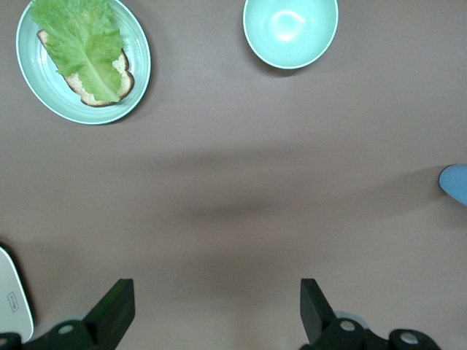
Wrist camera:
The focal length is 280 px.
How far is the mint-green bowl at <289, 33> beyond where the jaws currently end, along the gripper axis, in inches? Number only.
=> 11.8
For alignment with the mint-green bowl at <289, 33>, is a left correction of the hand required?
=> No.
